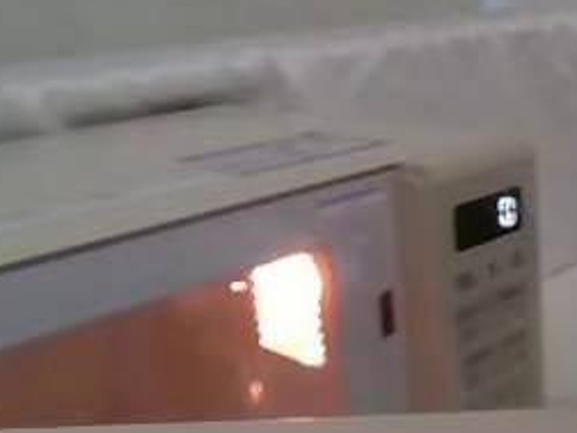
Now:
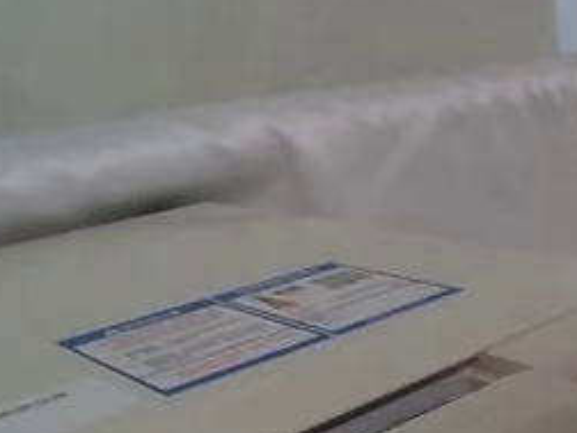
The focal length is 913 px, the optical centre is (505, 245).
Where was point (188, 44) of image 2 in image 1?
out of view
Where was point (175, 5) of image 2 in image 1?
out of view
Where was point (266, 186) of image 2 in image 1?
[260, 97]
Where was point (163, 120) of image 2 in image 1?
[190, 48]
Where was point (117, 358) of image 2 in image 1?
[208, 165]
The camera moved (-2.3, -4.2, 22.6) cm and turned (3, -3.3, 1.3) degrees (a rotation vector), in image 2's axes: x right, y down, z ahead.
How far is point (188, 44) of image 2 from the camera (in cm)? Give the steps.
Match in image 1: out of view, so can't triangulate
Depth by eye ~ 58.9 cm
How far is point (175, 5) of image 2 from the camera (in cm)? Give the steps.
Match in image 1: out of view, so can't triangulate
Depth by eye ~ 57.9 cm
